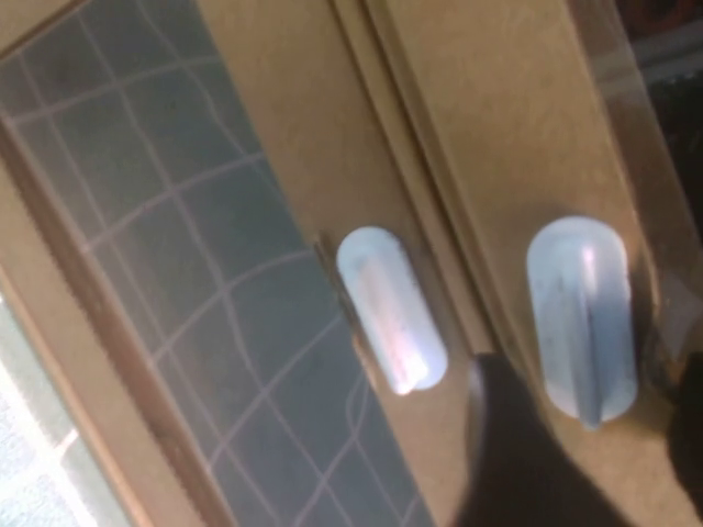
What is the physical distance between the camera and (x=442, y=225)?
13.8 cm

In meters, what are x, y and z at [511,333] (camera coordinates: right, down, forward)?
(0.035, 0.013, 0.138)

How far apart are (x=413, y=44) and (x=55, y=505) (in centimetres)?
17.0

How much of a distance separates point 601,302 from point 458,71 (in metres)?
0.050

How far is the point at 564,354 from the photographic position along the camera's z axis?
0.126 m

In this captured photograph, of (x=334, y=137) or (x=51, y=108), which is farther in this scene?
(x=51, y=108)

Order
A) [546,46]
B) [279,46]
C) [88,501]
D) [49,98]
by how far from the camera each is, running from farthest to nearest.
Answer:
1. [88,501]
2. [49,98]
3. [279,46]
4. [546,46]

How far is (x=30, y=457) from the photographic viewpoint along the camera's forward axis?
0.199 m

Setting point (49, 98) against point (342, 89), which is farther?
point (49, 98)

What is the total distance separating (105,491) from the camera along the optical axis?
0.216 m

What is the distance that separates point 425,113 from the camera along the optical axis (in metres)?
0.129

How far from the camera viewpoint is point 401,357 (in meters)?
0.149

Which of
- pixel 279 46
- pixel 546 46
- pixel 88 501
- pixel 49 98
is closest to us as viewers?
pixel 546 46

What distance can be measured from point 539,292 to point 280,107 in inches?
2.67

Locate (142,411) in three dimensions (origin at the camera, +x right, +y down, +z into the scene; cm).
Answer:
(-6.0, 4.2, 20.1)

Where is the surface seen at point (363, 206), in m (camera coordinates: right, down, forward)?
(0.004, -0.014, 0.145)

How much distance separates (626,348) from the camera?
0.122 m

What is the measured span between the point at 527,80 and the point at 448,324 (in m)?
0.054

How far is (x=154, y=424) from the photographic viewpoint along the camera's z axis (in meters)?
0.202

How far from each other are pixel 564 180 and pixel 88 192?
4.91 inches

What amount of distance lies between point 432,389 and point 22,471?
12.6 centimetres

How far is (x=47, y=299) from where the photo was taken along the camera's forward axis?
19.7 centimetres
